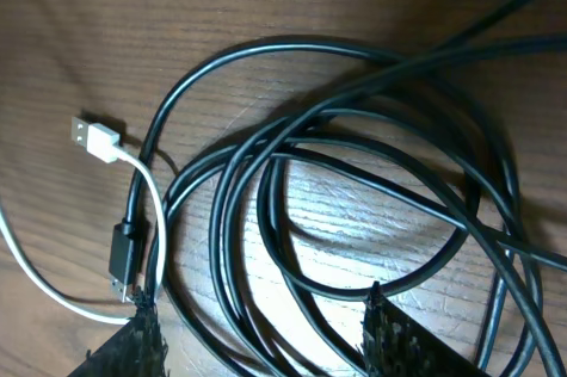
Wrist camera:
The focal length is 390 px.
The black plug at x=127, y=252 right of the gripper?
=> No.
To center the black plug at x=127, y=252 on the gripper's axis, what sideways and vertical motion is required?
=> 6 cm to the left, then 3 cm down.
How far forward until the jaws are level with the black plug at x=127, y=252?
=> Approximately 8 cm.
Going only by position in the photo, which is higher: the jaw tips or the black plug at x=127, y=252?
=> The black plug at x=127, y=252.
